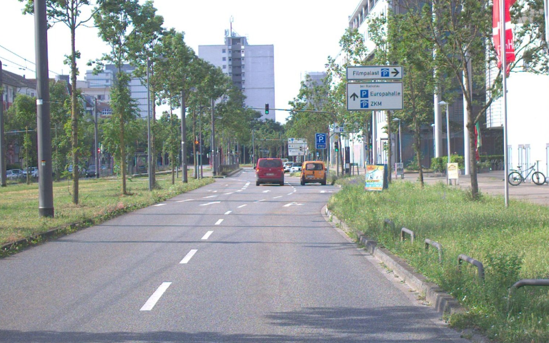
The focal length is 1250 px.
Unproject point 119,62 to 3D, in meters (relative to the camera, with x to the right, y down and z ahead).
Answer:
(-6.11, -4.26, 49.46)

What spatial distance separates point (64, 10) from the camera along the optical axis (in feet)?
121

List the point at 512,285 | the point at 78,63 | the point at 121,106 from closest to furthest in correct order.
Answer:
1. the point at 512,285
2. the point at 78,63
3. the point at 121,106

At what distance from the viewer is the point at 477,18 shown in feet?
114

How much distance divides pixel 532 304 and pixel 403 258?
7128 mm

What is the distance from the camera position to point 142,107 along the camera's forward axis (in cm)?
4988

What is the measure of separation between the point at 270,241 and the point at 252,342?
13998 mm

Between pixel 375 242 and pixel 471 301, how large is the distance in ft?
33.1

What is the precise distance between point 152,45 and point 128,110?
2859mm

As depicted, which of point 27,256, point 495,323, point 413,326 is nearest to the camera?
point 495,323

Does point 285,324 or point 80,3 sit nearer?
point 285,324

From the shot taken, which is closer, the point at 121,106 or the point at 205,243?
the point at 205,243

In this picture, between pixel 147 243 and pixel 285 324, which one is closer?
pixel 285 324

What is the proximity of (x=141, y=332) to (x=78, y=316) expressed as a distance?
1.55 meters

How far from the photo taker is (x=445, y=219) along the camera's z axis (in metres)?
26.0

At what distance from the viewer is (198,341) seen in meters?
10.7

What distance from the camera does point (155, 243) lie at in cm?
2359

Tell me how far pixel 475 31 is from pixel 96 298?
26216mm

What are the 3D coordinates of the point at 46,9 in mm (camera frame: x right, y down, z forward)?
(-6495, -4589, 35792)

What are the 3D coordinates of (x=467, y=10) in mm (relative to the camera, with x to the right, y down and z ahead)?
(5583, -4626, 36154)

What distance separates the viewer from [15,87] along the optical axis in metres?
75.4

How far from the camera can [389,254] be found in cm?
1987

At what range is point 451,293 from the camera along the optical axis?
530 inches
